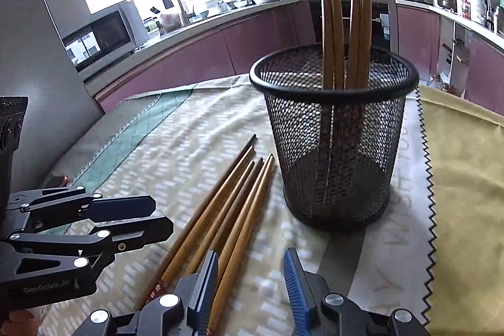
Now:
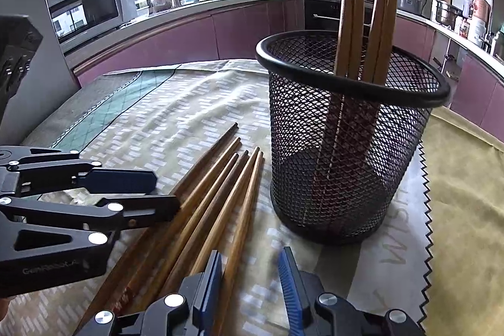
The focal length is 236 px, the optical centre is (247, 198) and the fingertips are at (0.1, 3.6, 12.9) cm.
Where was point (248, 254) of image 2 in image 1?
[266, 245]
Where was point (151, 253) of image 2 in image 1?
[181, 251]
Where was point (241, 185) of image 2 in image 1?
[258, 188]
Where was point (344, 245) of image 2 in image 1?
[350, 232]
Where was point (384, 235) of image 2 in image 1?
[388, 221]
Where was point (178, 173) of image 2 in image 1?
[203, 183]
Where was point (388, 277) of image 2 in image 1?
[392, 257]
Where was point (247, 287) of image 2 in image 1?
[264, 273]
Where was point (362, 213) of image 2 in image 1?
[363, 200]
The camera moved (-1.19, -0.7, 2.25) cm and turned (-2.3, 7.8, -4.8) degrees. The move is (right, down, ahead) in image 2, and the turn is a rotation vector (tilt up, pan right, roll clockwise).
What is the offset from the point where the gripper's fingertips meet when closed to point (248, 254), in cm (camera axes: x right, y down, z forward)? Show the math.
In image 1: (266, 245)
Lens distortion: small
Corrected for the turn = (266, 245) rotated by (2.3, -7.8, 4.8) degrees = (230, 235)
Disparity in y = 235 - 254 = -19 px
Pixels from centre = 235 - 198 = 37 px
Depth = (focal length * move down - pixels from centre * move ahead) / disparity = (236 * (-0.7) - 37 * 2.25) / (-19) = (-165.2 - 83.25) / (-19) = -248.45 / (-19) = 13.1 cm
Right of the camera = (x - centre x) * depth / focal length = (248 - 247) * 13.1 / 236 = 0.1 cm
Down from the camera = (y - centre y) * depth / focal length = (254 - 198) * 13.1 / 236 = 3.1 cm
Offset = (right, down, depth) - fingertips = (0.1, 3.1, 13.1) - (0.1, 3.6, 12.9) = (0.0, -0.5, 0.2) cm
Would closing now pinch that exact spot? yes
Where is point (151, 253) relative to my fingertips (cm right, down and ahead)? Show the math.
In image 1: (181, 251)
Lens distortion: too large to triangulate
Depth by eye ≈ 13.1 cm
Right of the camera ≈ -5.8 cm
Down from the camera ≈ 3.3 cm
Offset = (right, down, depth) - fingertips = (-5.8, 3.3, 13.1) - (0.1, 3.6, 12.9) = (-5.9, -0.3, 0.2) cm
Would closing now pinch that exact spot? no
